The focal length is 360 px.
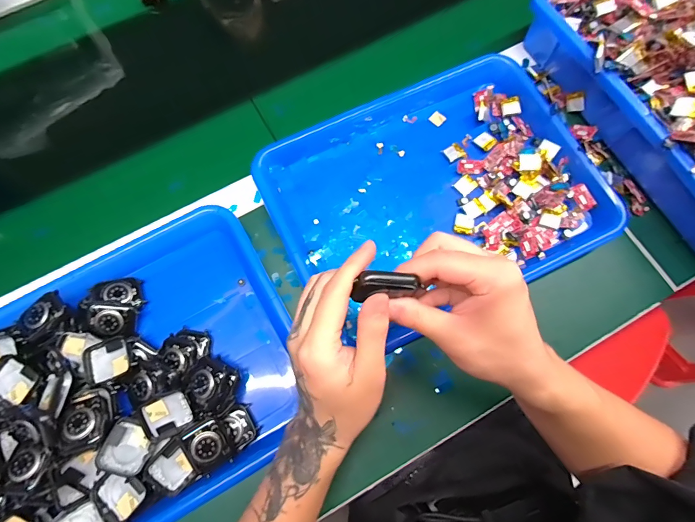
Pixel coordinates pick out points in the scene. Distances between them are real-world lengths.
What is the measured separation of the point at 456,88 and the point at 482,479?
459 mm

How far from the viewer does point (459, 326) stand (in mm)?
241

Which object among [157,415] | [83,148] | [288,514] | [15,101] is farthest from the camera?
[83,148]

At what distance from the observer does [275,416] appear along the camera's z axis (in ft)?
1.134

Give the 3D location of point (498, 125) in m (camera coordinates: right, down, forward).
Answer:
(0.173, -0.155, 0.428)

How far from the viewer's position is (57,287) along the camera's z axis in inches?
13.62

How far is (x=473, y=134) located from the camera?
1.414ft

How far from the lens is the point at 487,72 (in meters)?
0.441

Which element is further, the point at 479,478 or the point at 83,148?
the point at 83,148

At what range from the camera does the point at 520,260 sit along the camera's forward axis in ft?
1.258

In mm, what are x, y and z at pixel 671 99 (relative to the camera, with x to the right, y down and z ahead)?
(321, -160, 375)

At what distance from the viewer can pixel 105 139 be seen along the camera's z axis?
36.16 inches

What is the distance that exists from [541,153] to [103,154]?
1.000 meters

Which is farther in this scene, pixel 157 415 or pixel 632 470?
pixel 157 415

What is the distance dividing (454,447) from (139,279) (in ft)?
1.366

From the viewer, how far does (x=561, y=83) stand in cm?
44.5

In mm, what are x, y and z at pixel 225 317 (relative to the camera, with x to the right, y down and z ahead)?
(-126, 58, 366)

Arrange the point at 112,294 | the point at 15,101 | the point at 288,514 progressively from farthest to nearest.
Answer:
the point at 15,101
the point at 112,294
the point at 288,514

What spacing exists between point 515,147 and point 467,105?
0.078 metres

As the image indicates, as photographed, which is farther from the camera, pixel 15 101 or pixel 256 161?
pixel 15 101

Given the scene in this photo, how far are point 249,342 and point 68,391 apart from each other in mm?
158

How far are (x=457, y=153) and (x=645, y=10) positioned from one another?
23.1cm

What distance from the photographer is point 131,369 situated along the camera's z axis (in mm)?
320
